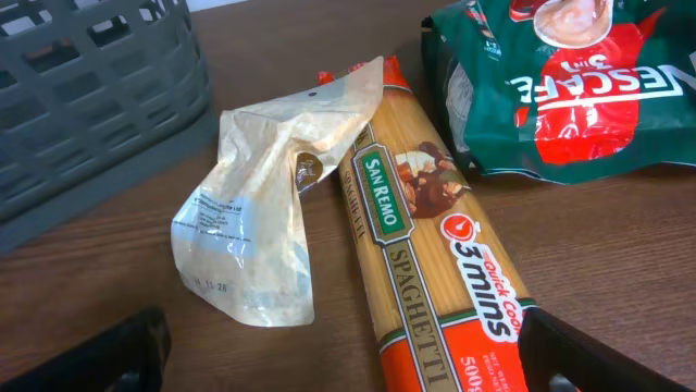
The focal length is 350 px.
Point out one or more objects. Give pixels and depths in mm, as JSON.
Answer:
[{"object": "spaghetti packet", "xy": [436, 250], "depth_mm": 197}, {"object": "green Nescafe bag", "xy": [566, 88], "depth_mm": 235}, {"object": "pale pouch", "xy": [266, 218], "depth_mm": 213}]

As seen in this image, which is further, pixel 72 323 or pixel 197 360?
pixel 72 323

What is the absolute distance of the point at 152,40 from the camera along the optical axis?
9.43 inches

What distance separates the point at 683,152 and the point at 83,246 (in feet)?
1.376

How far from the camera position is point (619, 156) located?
0.224 meters

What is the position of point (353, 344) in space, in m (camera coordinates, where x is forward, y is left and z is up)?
(0.201, -0.005, -0.085)

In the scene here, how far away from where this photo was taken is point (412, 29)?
41.6 centimetres

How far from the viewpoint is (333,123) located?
24.9 centimetres

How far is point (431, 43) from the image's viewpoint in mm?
313

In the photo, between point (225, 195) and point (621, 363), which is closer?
point (621, 363)

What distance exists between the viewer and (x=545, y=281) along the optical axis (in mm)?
211

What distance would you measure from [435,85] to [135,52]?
233 mm

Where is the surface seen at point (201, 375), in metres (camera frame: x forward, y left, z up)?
(0.201, 0.082, -0.103)

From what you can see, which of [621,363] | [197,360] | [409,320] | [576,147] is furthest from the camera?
[576,147]

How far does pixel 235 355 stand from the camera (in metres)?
0.206

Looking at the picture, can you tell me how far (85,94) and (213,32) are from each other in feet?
0.961

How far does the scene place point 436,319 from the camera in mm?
175

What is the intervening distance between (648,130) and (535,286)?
5.01 inches
